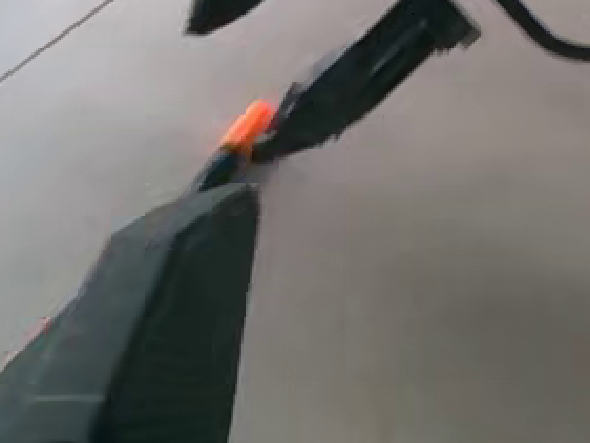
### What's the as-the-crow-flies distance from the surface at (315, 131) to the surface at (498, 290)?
8.4 centimeters

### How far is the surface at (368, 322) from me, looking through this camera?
27.6 centimeters

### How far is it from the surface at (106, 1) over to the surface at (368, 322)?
23.5 centimeters

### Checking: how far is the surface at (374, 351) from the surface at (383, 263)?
3.8 centimeters

